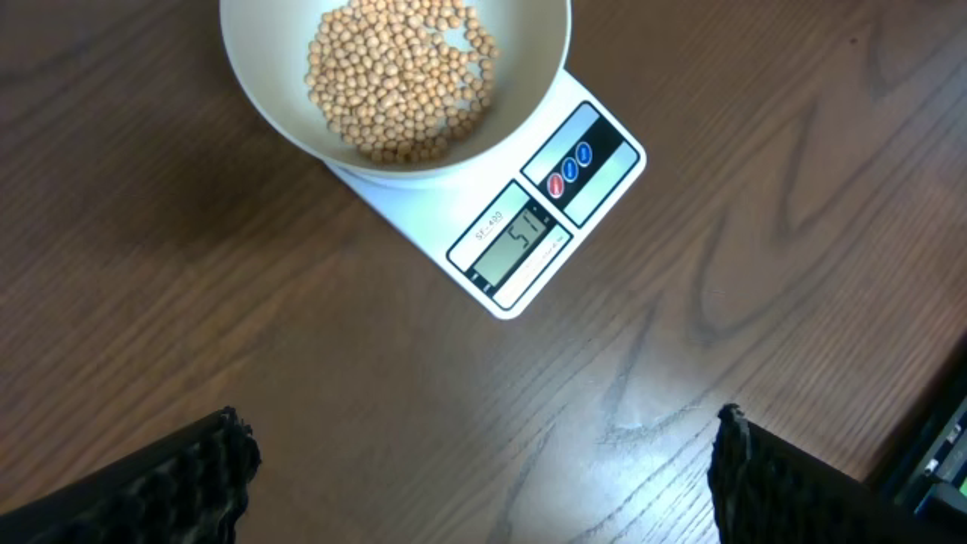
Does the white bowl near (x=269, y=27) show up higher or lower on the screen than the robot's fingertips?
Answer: The white bowl near (x=269, y=27) is higher in the camera image.
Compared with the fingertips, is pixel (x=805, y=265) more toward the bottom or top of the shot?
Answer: Pixel (x=805, y=265) is nearer the top of the shot than the fingertips.
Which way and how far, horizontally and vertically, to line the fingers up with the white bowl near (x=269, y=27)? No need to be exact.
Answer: Shift it 11 cm left and 8 cm up.
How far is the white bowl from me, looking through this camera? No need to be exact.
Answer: Depth: 25 cm.
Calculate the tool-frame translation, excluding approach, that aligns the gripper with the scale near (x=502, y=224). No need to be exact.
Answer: Shift 1 cm right and 4 cm down.
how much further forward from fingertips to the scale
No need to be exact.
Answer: About 23 cm, forward only.
